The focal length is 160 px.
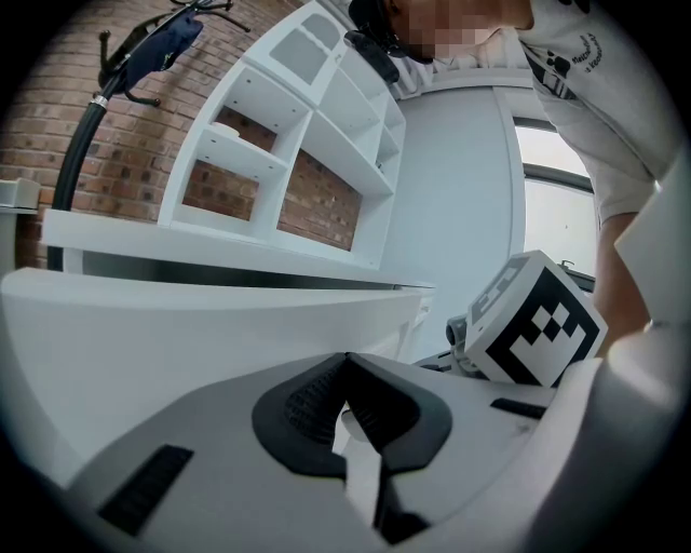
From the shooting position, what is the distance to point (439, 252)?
1057 mm

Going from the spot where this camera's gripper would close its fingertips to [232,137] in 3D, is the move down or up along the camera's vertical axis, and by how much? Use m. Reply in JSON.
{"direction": "up", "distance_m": 0.404}

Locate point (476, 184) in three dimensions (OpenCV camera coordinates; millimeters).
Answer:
(954, -656, 917)

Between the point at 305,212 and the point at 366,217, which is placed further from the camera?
the point at 366,217

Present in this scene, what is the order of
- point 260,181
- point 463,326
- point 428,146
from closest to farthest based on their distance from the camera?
point 463,326, point 260,181, point 428,146

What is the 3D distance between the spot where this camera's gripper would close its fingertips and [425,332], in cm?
116.7

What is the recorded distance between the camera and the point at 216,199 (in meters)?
0.530

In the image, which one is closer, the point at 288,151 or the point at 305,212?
the point at 288,151

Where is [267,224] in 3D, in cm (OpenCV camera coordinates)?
(-24.2, -15.6, 47.0)

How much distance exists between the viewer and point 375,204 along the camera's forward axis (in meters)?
1.083

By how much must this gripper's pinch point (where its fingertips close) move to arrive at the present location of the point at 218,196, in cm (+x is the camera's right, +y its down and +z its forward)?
(-52.1, -37.1, 42.3)

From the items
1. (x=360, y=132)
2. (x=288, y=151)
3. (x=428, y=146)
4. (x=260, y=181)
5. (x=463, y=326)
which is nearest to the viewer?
(x=463, y=326)

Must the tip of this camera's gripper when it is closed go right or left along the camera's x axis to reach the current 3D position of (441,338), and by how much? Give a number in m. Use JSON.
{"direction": "right", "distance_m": 0.658}

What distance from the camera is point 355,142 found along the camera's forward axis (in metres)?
0.820

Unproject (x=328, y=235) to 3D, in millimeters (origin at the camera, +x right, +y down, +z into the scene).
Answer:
(-108, -251, 1058)

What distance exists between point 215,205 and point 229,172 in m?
0.154

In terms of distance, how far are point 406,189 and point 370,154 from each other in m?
0.582

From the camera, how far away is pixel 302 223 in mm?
885

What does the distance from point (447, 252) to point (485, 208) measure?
0.420m

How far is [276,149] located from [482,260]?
4.253ft

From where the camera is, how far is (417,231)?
1.152 m

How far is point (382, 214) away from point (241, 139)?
0.900 meters

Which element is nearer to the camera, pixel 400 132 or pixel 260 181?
pixel 260 181

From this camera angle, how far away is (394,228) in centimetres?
125.0

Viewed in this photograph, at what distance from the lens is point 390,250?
125.6 cm

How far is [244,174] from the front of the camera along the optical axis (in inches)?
19.97

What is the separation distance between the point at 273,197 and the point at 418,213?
3.492 ft
